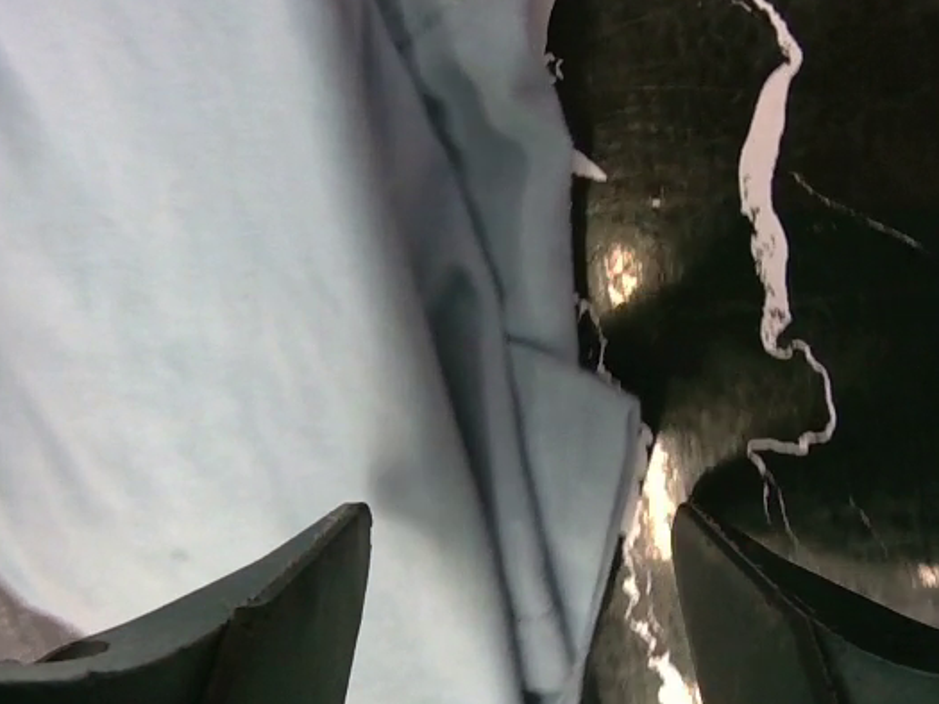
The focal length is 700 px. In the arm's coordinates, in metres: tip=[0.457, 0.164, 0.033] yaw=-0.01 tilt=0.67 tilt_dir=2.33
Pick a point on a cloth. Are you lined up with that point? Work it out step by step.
Cloth: at (260, 276)
Going straight down, the gripper lands at: (540, 502)
Error right in the image: about -0.055 m
Error up in the image: about 0.049 m
Image right, in the arm's axes = (cos(yaw), sin(yaw)) = (cos(-0.01), sin(-0.01)) = (1.000, -0.010)
Image up, in the arm's axes = (-sin(yaw), cos(yaw)) = (0.010, 1.000)
Move = error right * image right + error up * image up = -0.055 * (1.000, -0.010) + 0.049 * (0.010, 1.000) = (-0.055, 0.050) m
Target = tip + move = (0.457, 0.164) + (-0.055, 0.050) = (0.402, 0.214) m
Distance to move = sqrt((-0.055)^2 + 0.050^2) = 0.074 m
Lined up (within 0.02 m)? 0.074 >= 0.02, so no
